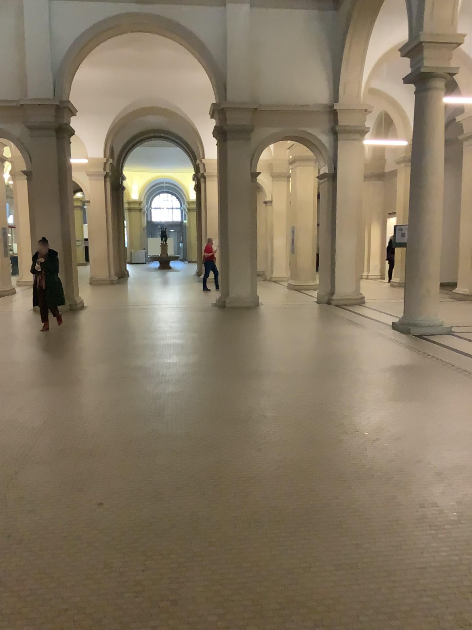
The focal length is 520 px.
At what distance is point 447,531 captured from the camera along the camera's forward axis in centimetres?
282

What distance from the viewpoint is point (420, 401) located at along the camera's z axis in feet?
16.2

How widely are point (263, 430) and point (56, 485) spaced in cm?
167

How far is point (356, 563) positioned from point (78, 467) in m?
1.99

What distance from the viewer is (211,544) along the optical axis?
8.86 ft

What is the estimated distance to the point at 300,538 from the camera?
274 centimetres

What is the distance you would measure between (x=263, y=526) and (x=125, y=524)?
0.76 meters

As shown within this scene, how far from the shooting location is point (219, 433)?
4238 millimetres

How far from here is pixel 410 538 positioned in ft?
9.00

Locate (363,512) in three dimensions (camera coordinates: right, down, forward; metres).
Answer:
(0.74, 1.17, 3.01)

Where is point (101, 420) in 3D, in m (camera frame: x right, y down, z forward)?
(-1.16, 0.97, 4.51)

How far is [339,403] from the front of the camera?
490 centimetres

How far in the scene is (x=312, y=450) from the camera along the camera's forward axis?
3.89m

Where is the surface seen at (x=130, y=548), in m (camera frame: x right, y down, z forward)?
(-0.53, 1.23, 2.66)

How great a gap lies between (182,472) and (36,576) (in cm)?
122

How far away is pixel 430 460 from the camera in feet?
12.1
